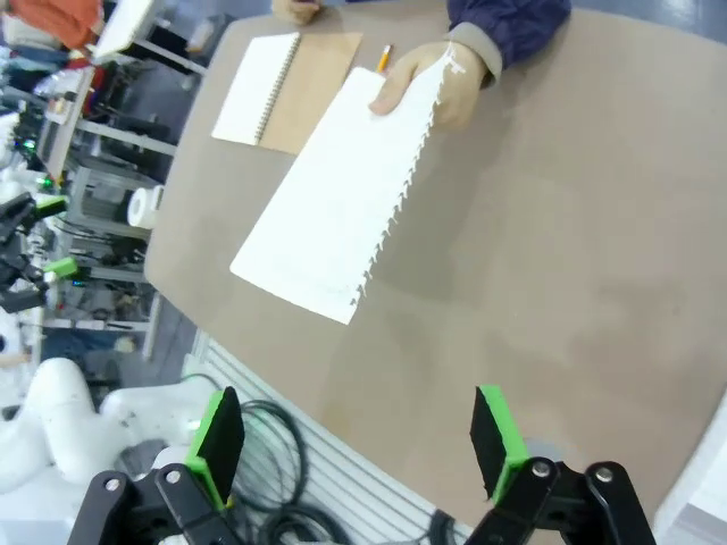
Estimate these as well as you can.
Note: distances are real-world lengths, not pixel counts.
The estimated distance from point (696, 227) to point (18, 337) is 278 cm.
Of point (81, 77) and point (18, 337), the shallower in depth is point (81, 77).
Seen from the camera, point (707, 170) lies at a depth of 28 cm.
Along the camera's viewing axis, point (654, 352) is 30 cm out.
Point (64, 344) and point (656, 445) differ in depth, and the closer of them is point (656, 445).
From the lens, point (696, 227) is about 29 cm away.
